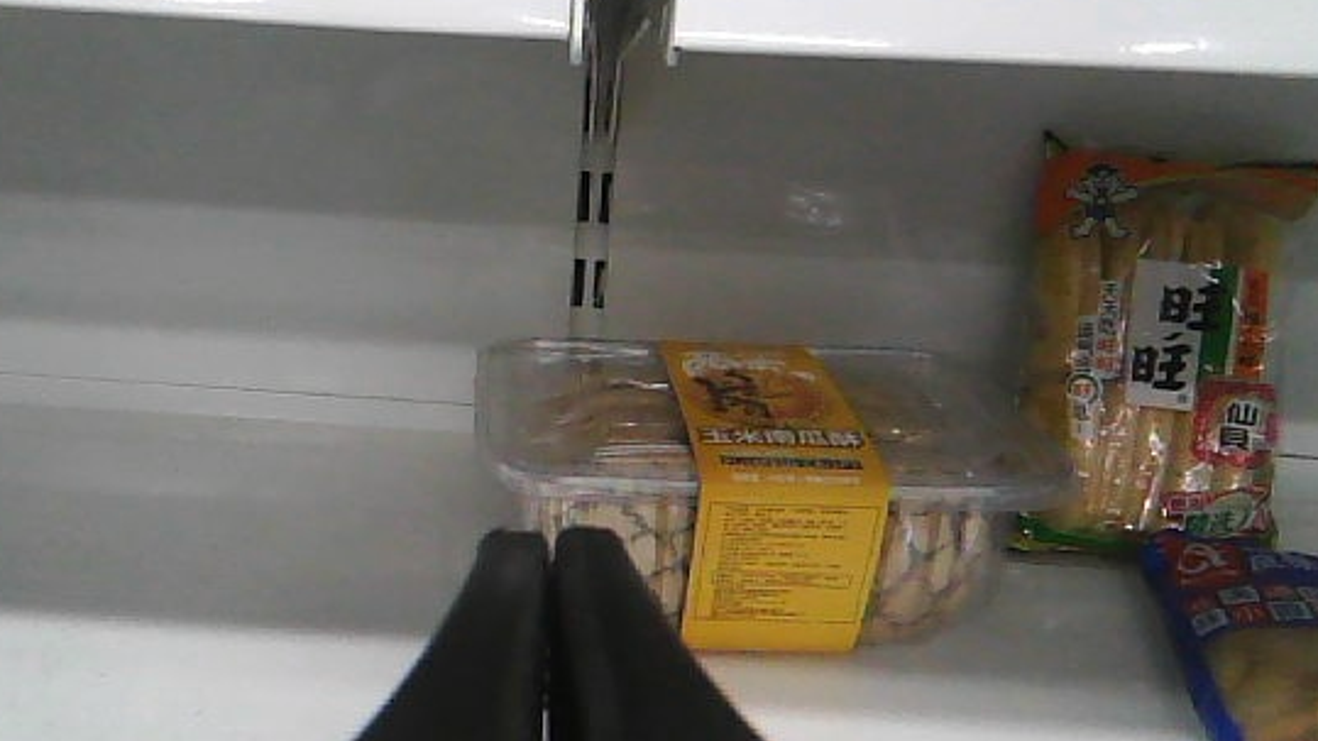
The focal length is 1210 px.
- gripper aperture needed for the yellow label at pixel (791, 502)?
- 7.2 centimeters
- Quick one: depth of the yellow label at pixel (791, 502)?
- 45.5 centimeters
